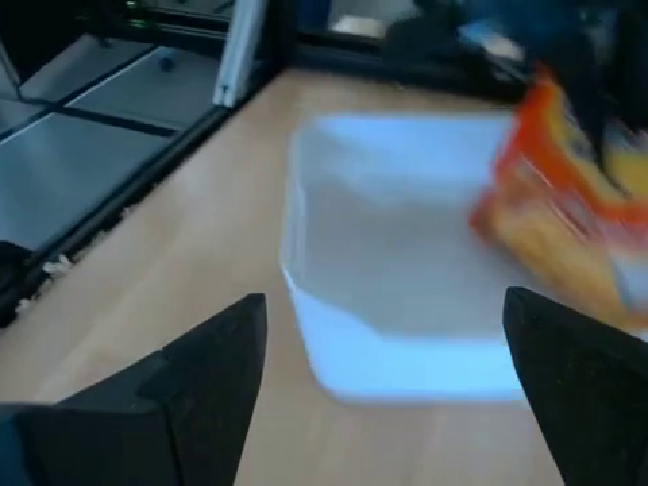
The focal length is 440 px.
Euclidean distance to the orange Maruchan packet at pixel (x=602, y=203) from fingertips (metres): 0.167
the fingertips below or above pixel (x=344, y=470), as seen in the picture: above
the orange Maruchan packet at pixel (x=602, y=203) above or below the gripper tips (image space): above
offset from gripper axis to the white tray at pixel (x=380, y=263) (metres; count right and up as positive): [0.015, -0.054]
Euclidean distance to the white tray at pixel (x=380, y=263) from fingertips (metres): 0.171
